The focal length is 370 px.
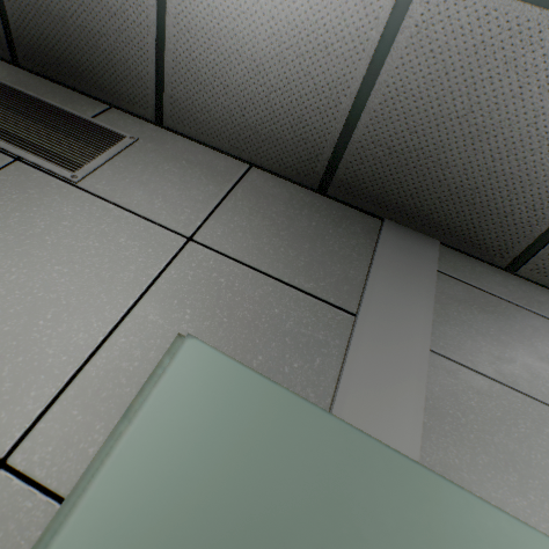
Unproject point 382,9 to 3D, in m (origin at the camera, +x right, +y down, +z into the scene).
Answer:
(0.39, -0.98, 1.43)

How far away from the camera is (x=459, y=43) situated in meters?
1.43

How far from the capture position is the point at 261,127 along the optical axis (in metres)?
1.88

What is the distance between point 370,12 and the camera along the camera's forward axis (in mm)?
1441

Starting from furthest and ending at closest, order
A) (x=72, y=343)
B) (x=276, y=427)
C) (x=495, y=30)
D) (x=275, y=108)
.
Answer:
1. (x=275, y=108)
2. (x=495, y=30)
3. (x=72, y=343)
4. (x=276, y=427)

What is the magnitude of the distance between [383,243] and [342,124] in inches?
23.3

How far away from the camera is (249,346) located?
51.9 inches

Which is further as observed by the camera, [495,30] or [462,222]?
[462,222]

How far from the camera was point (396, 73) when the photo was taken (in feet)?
5.08

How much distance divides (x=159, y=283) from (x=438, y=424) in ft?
3.63

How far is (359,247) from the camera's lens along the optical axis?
1834 millimetres

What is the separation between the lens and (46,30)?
1.91 m

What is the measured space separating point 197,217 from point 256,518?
123cm

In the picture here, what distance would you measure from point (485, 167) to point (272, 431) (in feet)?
4.74

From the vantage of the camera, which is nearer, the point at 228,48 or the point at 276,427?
the point at 276,427

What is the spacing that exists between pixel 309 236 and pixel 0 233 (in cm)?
131

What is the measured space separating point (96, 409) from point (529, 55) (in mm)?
1859

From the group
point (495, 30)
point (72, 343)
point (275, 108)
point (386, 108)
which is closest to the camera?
point (72, 343)

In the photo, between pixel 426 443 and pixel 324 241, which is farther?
pixel 324 241

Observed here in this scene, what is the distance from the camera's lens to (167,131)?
2.08 m

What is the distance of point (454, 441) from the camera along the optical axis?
129 centimetres

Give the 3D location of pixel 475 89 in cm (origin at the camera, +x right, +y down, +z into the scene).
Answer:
(76, -71, 150)

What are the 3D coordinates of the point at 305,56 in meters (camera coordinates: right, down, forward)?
(0.12, -0.93, 1.61)
